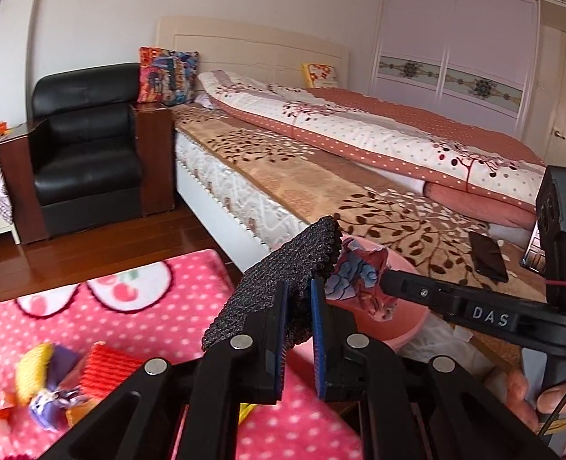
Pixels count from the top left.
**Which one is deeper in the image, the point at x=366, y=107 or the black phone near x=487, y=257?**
the point at x=366, y=107

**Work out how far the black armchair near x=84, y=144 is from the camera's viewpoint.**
121.0 cm

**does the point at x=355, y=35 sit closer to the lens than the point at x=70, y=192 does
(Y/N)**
N

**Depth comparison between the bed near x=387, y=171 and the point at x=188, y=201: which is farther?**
the point at x=188, y=201

